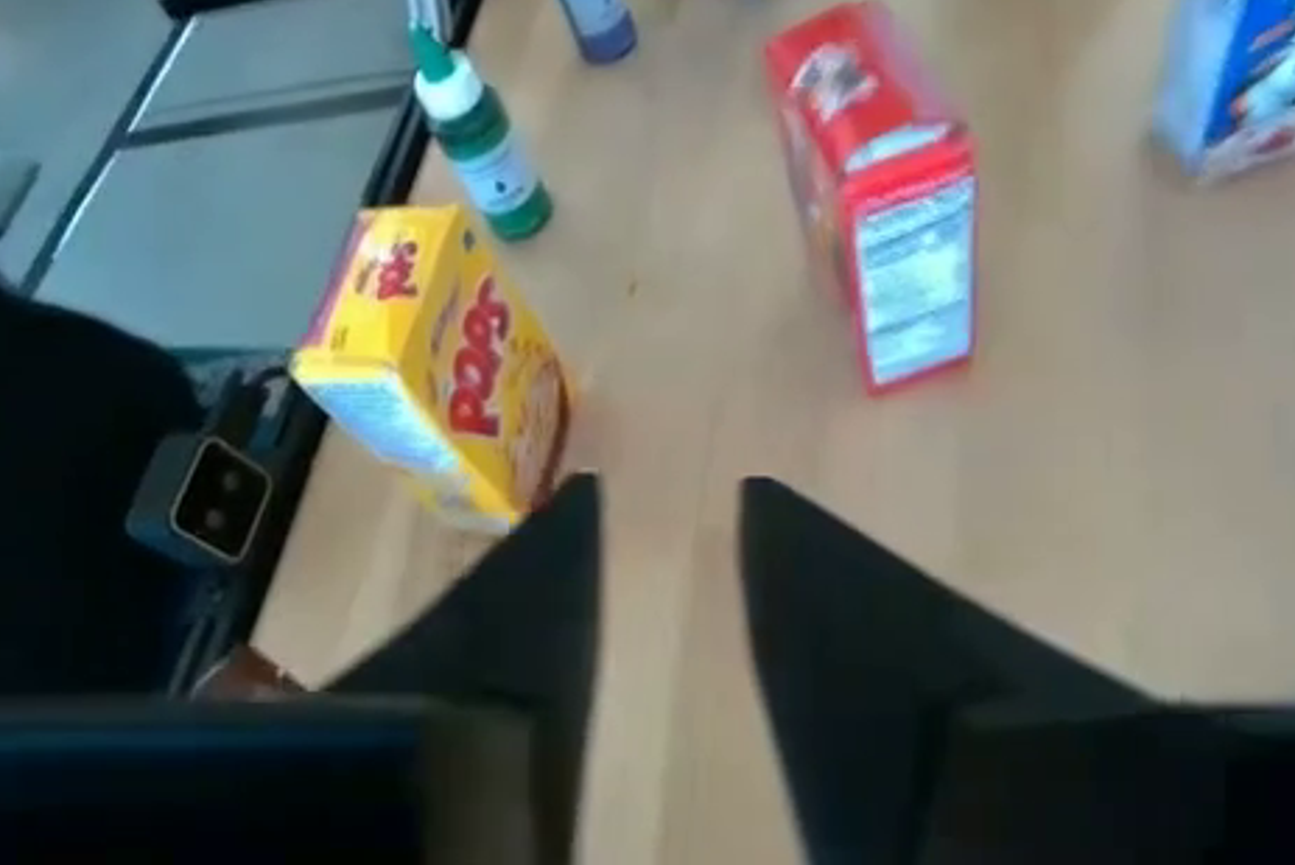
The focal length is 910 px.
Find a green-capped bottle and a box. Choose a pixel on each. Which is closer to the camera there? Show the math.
Green-capped bottle: pixel (465, 113), depth ≈ 39.9 cm
Box: pixel (874, 132), depth ≈ 25.6 cm
Comparison: 25.6 < 39.9
Closer: box
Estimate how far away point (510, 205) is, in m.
0.44
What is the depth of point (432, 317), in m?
0.29
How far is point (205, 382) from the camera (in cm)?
80.9
